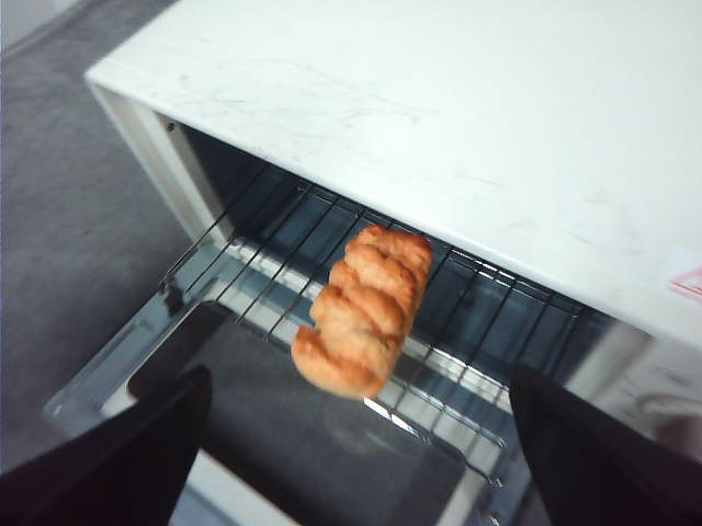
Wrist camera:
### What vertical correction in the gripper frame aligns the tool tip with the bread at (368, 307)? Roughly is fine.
It's 0.04 m down in the gripper's frame.

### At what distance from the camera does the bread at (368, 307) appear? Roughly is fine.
Looks like 0.26 m.

